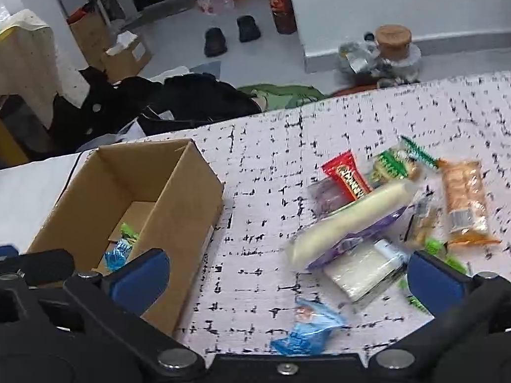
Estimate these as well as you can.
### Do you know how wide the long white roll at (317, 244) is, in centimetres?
3.2cm

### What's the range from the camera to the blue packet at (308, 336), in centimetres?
26.7cm

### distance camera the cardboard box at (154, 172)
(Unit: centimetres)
42.5cm

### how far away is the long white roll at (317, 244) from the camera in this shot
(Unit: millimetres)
303mm

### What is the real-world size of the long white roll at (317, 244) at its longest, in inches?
5.0in

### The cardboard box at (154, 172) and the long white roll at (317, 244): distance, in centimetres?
22.8cm

